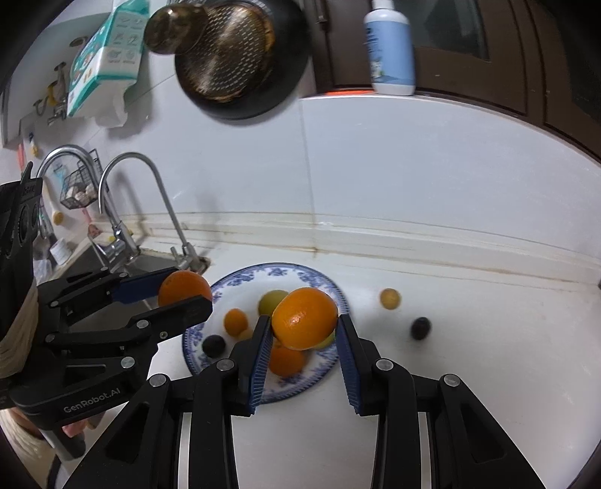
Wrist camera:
Query: The smaller orange @ (304, 318) or the dark plum @ (420, 328): which one is farther away from the camera?
Result: The farther one is the dark plum.
Query: How far is the small brown fruit @ (390, 298) from me, looking through this camera in mm?
Result: Looks like 272 millimeters.
Query: The curved tap @ (164, 195) or the surface at (372, 436): which one is farther away from the camera?
Result: The farther one is the curved tap @ (164, 195).
Query: Which one's nearer, the surface at (428, 114) or the surface at (277, 257)?
Result: Should be the surface at (428, 114).
Query: Given the surface at (454, 102) and the surface at (270, 456), return the one farther from the camera.
Result: The more distant is the surface at (454, 102).
Query: How far from the camera would you say the surface at (213, 151) is in mm?
Result: The camera is 349 millimeters from the surface at (213, 151).
Query: From the camera, how far is the surface at (174, 254) in mm?
Result: Approximately 362 millimeters.
